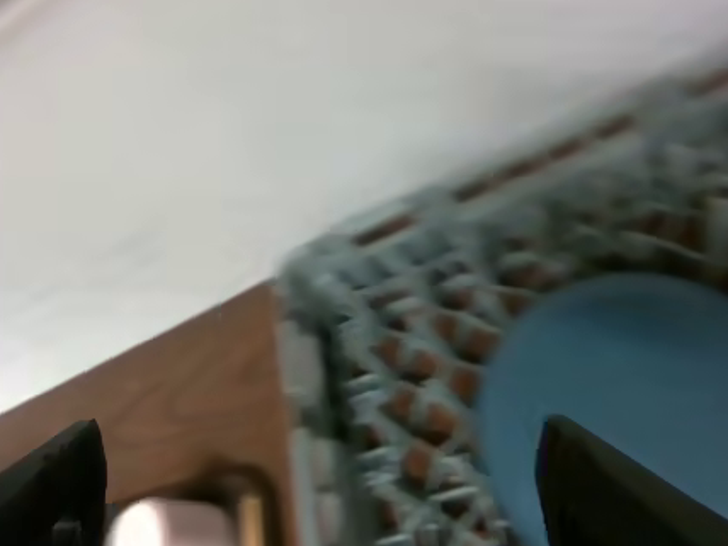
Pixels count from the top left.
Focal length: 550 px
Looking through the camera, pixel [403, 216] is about 0.50 meters away.
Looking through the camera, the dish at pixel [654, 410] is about 0.32 meters away.
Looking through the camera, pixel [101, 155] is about 0.46 meters away.
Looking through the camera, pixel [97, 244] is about 0.53 meters away.
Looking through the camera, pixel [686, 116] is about 0.45 meters away.
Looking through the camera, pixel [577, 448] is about 0.09 meters away.
